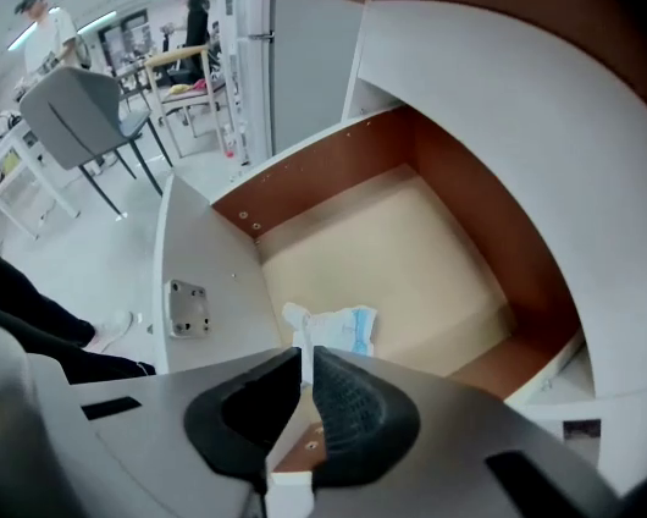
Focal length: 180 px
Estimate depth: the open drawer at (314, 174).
around 246 millimeters
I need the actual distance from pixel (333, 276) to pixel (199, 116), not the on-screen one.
around 2276 millimeters
